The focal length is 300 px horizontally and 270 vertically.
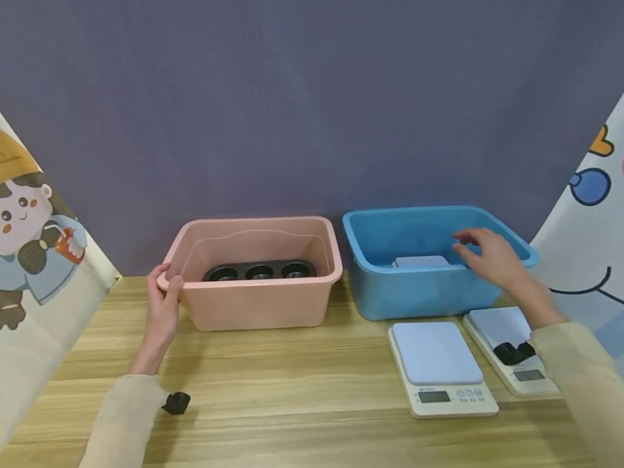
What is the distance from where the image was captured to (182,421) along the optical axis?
0.470 metres

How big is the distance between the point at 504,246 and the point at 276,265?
1.483ft

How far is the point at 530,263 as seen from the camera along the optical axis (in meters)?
0.544

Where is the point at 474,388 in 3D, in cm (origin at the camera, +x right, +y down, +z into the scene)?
(26.7, 28.3, 50.8)

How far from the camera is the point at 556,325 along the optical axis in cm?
38.9

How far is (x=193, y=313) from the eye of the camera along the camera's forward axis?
1.865 ft

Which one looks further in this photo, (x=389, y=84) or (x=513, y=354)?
(x=389, y=84)

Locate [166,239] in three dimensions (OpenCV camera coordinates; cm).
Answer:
(-33.4, 1.3, 68.8)

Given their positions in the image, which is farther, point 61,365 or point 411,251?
point 411,251

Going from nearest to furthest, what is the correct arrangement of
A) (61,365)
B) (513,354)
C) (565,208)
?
(513,354)
(61,365)
(565,208)

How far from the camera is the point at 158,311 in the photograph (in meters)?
0.465

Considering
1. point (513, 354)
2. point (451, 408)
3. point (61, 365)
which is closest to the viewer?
point (513, 354)

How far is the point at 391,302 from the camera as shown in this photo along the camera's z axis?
2.031 feet

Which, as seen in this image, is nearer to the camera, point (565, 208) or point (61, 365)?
point (61, 365)

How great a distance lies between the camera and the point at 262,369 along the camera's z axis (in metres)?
0.539

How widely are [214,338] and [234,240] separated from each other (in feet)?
0.756

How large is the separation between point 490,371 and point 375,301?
24.5 cm

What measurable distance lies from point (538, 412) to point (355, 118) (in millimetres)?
602

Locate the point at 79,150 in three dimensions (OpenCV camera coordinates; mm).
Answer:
(-405, -163, 519)

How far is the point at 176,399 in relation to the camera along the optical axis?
43.9cm

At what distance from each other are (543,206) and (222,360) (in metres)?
0.742

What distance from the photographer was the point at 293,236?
68.9 centimetres

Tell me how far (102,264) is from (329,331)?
54.4 cm
